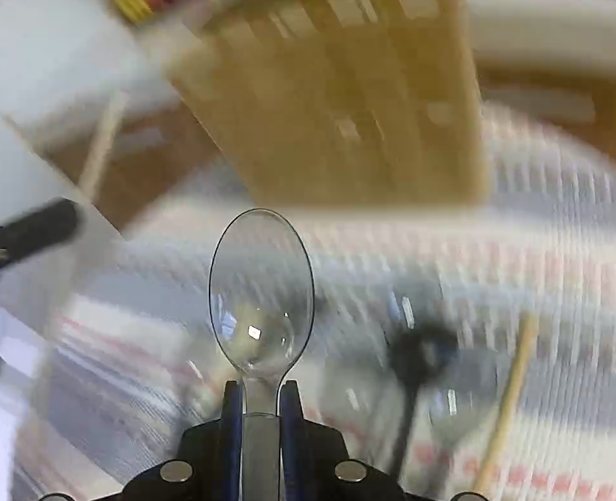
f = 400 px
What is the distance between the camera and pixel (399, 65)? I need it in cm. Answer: 18.7
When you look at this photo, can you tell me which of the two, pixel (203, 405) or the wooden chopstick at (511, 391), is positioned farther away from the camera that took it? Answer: pixel (203, 405)
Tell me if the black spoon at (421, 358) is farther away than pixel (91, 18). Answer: No
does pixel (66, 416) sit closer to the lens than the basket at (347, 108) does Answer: No
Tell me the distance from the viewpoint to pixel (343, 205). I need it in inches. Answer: 11.5
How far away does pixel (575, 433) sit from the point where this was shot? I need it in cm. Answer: 15.4
